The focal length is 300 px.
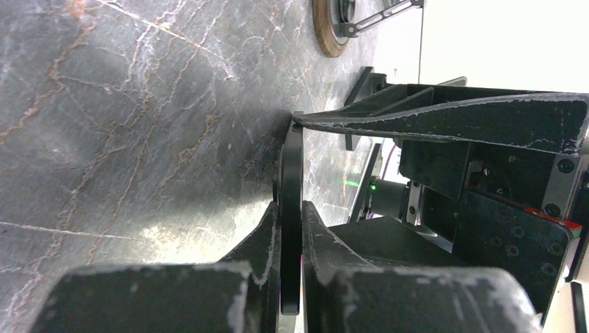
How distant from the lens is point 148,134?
0.401 ft

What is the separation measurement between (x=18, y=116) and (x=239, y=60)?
0.10m

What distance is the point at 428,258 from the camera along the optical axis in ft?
0.55

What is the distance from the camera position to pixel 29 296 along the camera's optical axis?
93 mm

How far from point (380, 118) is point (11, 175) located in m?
0.14

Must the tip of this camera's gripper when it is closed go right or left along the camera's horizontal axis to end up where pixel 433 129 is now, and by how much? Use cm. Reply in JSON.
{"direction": "right", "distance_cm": 6.3}

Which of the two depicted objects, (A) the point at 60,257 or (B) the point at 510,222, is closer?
(A) the point at 60,257

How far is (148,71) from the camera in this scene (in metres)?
0.12

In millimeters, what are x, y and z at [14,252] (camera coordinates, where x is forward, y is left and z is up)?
(88, 84, -25)

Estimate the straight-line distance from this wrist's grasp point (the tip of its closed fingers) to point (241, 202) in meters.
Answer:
0.06

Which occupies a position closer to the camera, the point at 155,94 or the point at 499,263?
the point at 155,94

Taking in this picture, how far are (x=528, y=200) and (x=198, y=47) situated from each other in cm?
17.5

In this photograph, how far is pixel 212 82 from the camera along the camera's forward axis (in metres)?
0.15

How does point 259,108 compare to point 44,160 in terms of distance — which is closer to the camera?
point 44,160

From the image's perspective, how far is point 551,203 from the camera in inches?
5.19

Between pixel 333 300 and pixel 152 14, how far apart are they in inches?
4.93

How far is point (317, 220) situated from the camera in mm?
110

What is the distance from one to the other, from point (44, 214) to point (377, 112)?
14.7 centimetres

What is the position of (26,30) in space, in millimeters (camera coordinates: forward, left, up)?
(82, 75, 38)

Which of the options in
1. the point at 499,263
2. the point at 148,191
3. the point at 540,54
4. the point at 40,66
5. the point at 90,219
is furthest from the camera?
the point at 540,54

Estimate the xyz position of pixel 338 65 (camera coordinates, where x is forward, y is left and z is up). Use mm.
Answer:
(313, -41, 106)

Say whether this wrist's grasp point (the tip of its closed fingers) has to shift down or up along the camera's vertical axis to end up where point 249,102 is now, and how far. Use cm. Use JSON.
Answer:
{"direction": "up", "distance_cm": 5.8}

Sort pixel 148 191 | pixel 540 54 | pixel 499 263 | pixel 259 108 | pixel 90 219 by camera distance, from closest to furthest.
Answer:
pixel 90 219
pixel 148 191
pixel 499 263
pixel 259 108
pixel 540 54

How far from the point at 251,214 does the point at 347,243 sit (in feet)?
0.23

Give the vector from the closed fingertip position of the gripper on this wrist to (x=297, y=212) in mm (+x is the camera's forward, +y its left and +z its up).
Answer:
(-36, -1, 2)

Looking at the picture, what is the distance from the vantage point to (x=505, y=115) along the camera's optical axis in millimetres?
121

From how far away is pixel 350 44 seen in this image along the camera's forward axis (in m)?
0.34
